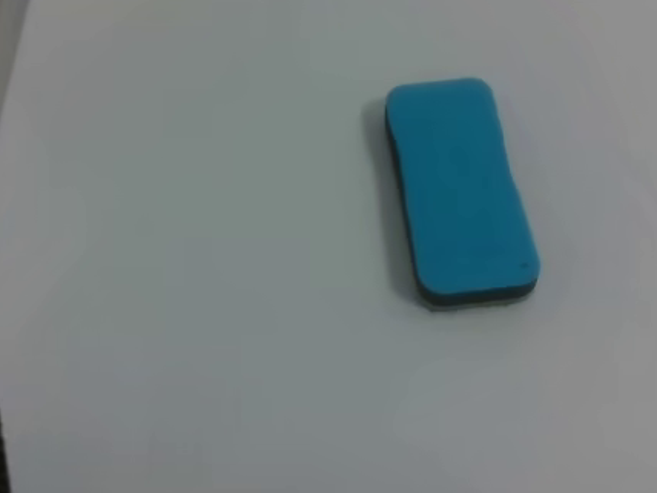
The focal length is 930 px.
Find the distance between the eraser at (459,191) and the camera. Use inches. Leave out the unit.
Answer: 15.2
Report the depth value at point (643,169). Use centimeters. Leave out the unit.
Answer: 40.4
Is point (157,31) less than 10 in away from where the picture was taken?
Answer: No.
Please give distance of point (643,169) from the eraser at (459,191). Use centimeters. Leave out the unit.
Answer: 8.3
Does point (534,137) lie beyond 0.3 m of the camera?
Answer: Yes.
